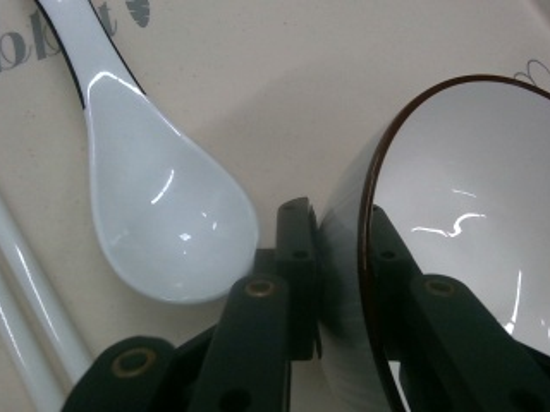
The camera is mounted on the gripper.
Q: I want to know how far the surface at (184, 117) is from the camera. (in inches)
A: 5.2 in
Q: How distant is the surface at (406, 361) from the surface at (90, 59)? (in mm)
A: 125 mm
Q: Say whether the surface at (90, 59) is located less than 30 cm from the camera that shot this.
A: yes
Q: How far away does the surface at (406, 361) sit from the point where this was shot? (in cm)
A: 6.9 cm
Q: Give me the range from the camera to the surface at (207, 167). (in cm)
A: 12.3 cm
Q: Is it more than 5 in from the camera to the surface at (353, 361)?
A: no
